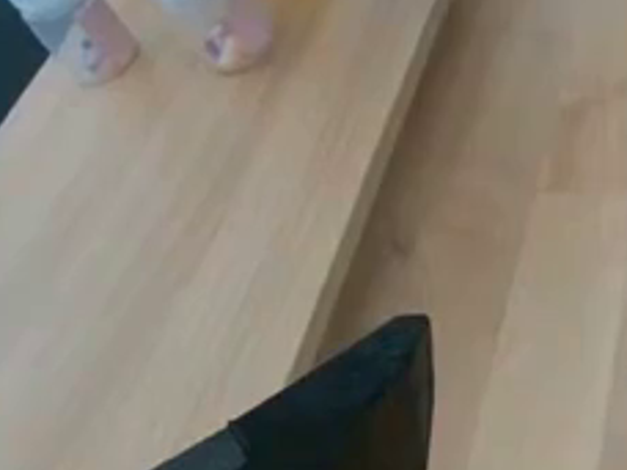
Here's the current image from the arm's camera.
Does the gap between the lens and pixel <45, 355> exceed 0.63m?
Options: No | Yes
No

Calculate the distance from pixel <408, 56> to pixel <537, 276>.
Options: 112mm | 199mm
112mm

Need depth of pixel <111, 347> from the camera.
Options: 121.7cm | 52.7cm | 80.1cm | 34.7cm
34.7cm

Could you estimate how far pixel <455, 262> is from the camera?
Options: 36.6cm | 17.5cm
36.6cm

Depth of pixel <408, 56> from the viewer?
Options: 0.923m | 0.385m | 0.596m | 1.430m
0.385m

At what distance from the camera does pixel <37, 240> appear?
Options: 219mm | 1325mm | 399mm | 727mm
399mm

